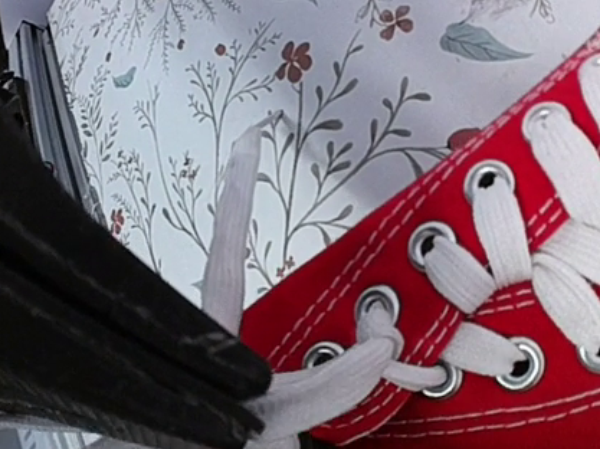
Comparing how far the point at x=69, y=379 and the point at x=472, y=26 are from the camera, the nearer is the point at x=69, y=379.
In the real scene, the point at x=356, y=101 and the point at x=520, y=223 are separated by 0.101 m, point to point.
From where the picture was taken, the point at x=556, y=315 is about 0.074 m away.
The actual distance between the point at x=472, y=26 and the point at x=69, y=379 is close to 0.150 m.
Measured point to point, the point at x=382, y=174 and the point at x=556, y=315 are 0.090 m apart.
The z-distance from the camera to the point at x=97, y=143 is 0.279 m.
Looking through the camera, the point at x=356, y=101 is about 0.168 m away.
